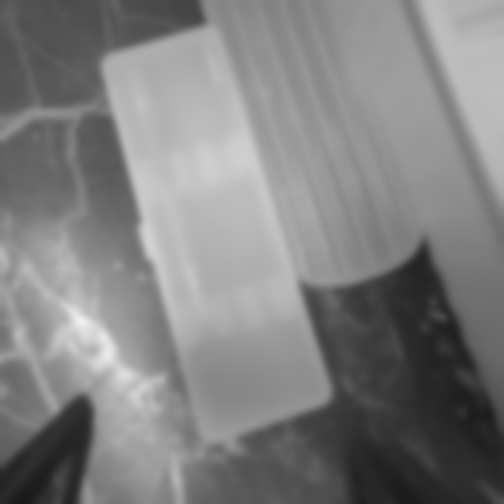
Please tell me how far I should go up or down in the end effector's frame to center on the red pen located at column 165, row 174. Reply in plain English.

Nudge it 5.3 cm up.

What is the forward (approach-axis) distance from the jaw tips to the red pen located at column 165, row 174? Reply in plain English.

Roughly 8.9 cm ahead of the tips.

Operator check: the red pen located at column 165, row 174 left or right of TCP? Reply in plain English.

Left for the red pen located at column 165, row 174.

